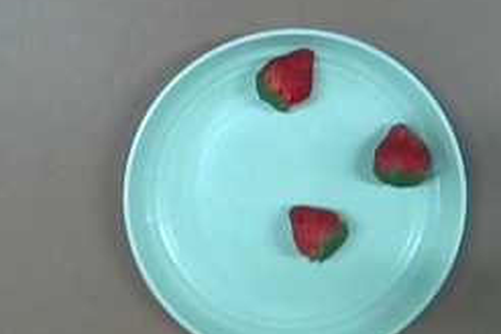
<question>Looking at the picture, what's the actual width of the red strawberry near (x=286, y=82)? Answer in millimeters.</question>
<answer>It's about 32 mm across.</answer>
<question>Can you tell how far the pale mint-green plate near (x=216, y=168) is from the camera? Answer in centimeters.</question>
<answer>Estimated at 48.4 cm.</answer>
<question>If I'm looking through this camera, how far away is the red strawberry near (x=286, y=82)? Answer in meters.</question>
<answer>0.450 m from the camera.</answer>
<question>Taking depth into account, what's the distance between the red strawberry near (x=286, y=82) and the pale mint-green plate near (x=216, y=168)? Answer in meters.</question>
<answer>That's roughly 0.071 m.</answer>
